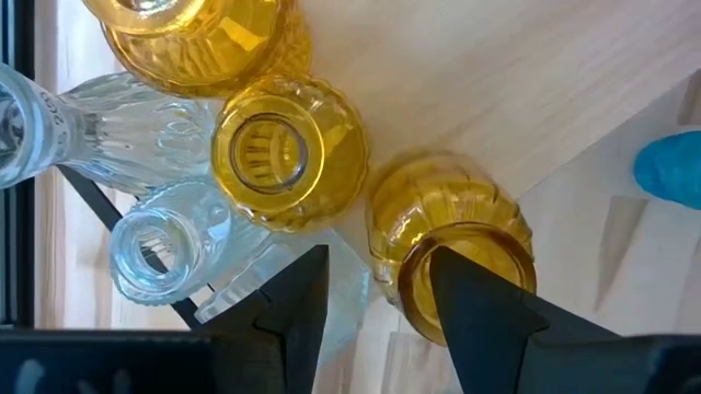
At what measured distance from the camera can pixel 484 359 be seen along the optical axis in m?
0.073

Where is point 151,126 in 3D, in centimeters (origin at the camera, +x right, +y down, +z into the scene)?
(-7.8, -2.8, 13.6)

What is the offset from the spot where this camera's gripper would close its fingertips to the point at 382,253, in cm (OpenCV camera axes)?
(0.0, -0.2, 0.6)

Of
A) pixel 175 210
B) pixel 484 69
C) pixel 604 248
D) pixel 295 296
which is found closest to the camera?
pixel 295 296

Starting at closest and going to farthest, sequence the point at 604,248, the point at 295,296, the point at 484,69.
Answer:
the point at 295,296
the point at 484,69
the point at 604,248

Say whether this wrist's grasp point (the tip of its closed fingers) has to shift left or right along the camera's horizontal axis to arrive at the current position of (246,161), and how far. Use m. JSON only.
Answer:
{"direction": "left", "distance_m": 0.043}

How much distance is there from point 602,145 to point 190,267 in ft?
1.168

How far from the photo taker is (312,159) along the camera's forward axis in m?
0.110

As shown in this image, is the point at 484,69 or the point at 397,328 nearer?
the point at 484,69

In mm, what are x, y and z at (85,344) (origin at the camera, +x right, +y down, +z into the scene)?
(-26, 14, 34)

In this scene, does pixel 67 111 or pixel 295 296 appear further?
pixel 67 111

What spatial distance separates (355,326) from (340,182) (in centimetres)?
6.5

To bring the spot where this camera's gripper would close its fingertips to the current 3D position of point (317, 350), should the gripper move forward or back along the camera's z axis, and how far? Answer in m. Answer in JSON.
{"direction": "back", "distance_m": 0.025}

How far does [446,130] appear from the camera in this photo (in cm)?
19.5

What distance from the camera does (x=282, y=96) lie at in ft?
0.365

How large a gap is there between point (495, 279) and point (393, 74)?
143mm

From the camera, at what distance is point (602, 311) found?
0.343 m

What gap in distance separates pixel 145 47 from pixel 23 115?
39 mm

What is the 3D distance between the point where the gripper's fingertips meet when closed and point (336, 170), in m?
0.033

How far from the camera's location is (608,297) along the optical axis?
0.341 meters

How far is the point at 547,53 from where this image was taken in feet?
0.604

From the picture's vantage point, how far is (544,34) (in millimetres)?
183

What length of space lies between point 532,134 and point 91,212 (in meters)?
0.430

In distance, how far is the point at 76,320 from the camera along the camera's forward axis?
403mm

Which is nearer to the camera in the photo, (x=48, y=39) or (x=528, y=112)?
(x=528, y=112)

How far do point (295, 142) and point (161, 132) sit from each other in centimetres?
6.3

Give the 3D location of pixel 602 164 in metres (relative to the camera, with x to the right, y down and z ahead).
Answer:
(0.232, -0.033, 0.325)
